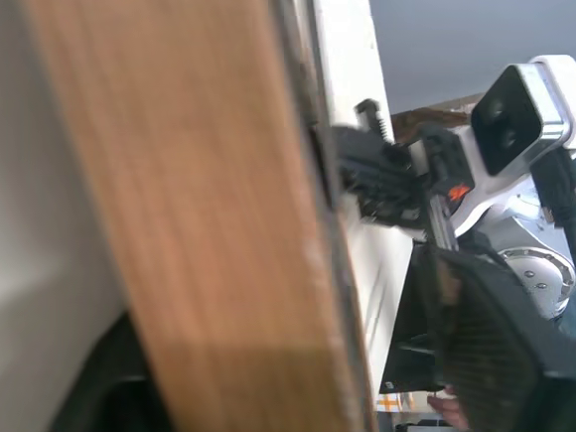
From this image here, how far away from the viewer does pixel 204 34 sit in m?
0.048

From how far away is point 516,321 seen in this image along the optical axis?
63 mm

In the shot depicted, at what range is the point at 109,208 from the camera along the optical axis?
53 millimetres

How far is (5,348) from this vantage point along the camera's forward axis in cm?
5.9

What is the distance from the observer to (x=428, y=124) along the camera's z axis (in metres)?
0.222

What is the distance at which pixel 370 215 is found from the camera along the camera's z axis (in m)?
0.221

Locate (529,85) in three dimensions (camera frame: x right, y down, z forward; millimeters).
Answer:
(109, -59, 177)

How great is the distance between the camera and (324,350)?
54 millimetres

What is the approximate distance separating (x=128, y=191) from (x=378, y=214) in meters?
0.181

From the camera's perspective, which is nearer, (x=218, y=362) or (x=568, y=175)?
(x=218, y=362)

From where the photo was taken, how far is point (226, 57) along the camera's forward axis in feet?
0.160

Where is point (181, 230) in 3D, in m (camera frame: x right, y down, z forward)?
(-0.014, 0.002, 0.053)

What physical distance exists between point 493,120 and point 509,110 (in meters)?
0.012

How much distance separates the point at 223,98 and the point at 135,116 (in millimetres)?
12

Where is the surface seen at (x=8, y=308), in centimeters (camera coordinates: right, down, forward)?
(-4.4, 1.5, 6.1)

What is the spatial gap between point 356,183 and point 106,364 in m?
0.151

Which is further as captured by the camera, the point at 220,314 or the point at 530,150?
the point at 530,150

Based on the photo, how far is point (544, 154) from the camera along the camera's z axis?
183 mm

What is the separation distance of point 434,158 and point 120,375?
19.0 centimetres

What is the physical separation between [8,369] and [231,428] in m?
0.036
